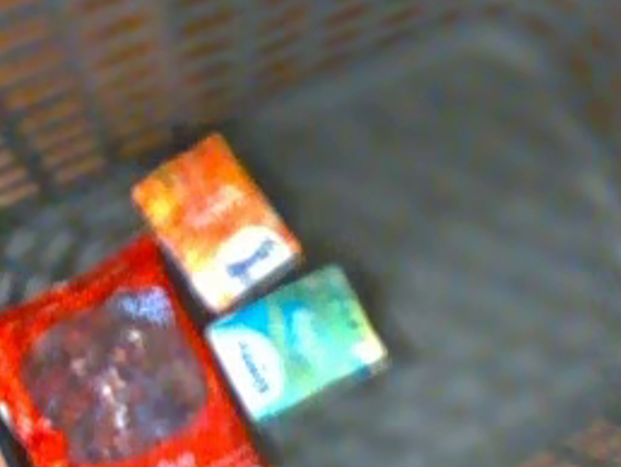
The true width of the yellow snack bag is 0.053 metres.
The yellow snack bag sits 0.391 metres from the camera.
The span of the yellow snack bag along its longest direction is 0.078 metres.
